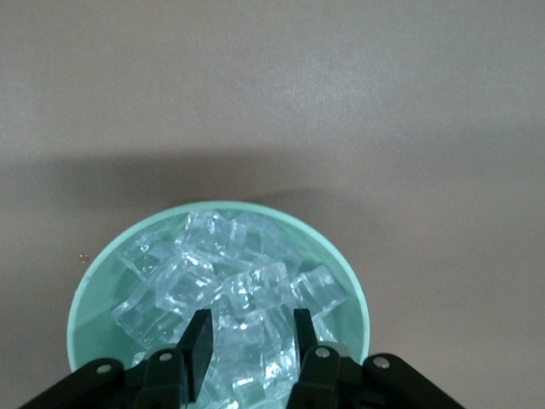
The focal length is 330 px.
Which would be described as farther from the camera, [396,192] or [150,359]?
[396,192]

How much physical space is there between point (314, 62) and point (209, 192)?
90 mm

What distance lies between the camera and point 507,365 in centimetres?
22.0

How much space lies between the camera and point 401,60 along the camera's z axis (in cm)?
17.5

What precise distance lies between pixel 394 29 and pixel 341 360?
6.38 inches

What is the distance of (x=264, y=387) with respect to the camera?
0.171m

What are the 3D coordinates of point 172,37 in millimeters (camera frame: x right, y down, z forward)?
(-52, -85, 166)

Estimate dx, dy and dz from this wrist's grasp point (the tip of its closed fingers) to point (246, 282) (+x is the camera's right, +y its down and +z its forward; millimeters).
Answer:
(-3, -21, 3)

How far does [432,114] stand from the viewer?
0.597ft

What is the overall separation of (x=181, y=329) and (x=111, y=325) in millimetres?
34

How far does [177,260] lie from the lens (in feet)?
0.536

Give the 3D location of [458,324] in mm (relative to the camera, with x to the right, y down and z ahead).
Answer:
(119, 76, 211)

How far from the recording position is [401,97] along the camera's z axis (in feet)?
0.587

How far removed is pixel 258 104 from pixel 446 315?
17.5 centimetres

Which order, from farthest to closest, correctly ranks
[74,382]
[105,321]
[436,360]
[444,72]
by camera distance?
[436,360] > [444,72] > [105,321] > [74,382]

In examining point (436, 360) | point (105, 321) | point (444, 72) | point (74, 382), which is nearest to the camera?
point (74, 382)

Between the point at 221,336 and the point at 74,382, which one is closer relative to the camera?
the point at 74,382

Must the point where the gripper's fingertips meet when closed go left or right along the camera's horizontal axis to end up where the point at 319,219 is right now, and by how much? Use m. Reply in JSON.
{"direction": "right", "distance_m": 0.037}

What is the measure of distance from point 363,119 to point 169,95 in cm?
10.4

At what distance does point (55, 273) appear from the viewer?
188 mm

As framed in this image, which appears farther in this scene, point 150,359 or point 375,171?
point 375,171

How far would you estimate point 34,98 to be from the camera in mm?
168

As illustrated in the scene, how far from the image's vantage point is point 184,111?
0.174m

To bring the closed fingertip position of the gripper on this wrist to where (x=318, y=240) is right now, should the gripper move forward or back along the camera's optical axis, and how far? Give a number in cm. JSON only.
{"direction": "back", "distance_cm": 2.2}

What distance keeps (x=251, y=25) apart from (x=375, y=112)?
80mm

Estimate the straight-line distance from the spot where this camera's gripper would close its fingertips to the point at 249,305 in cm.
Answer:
1.0

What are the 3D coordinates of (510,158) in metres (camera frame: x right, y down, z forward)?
(0.137, -0.027, 0.190)
